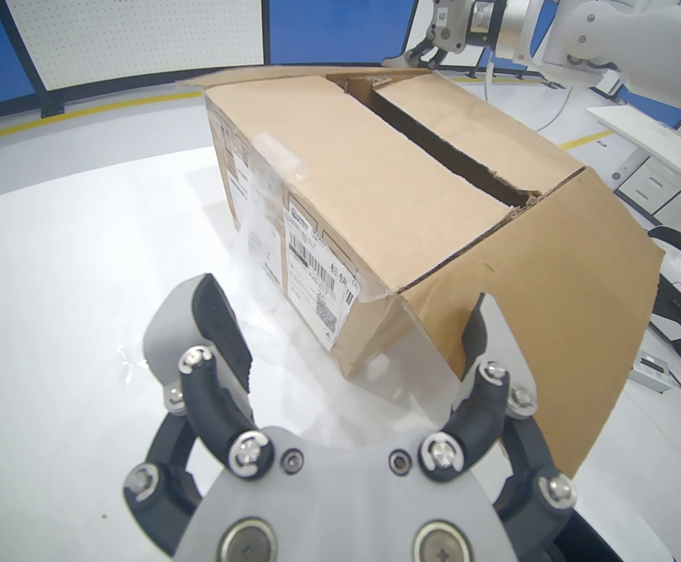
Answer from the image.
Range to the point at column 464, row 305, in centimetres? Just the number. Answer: 12.1
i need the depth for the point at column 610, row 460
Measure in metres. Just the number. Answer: 0.286
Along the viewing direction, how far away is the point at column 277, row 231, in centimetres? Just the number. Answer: 20.6
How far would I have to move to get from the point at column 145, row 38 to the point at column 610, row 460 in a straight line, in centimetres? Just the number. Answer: 268.2
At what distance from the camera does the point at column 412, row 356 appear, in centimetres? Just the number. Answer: 27.2
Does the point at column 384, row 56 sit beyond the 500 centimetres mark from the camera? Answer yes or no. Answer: no
